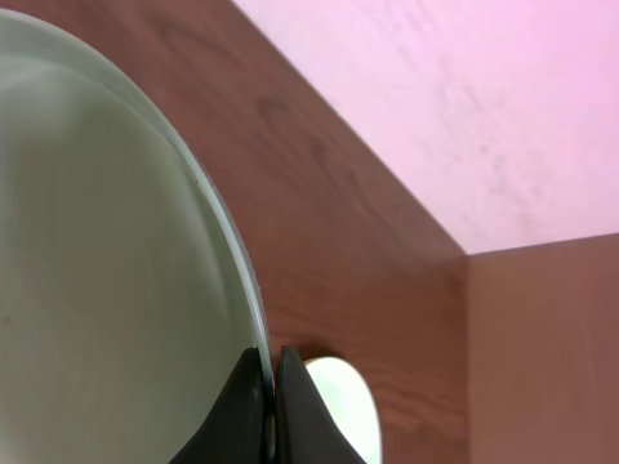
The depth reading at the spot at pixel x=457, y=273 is seven hundred sixty-two millimetres.
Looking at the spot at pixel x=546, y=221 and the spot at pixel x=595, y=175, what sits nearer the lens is the spot at pixel x=595, y=175.
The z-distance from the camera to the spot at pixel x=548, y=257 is seven hundred thirty-eight millimetres.
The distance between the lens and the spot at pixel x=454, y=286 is seven hundred forty millimetres.
